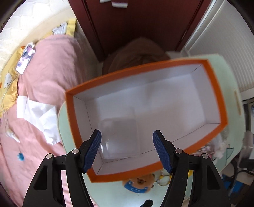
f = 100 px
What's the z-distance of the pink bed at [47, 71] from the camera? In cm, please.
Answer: ~25.4 centimetres.
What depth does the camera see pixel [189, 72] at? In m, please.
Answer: ~0.167 metres.
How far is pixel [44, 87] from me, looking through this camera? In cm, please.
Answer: ~25.1 centimetres.
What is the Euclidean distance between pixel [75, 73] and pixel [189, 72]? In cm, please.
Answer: ~36.1 centimetres.
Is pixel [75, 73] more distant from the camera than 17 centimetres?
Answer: Yes.
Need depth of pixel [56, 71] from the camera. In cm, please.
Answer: ~26.2 centimetres.
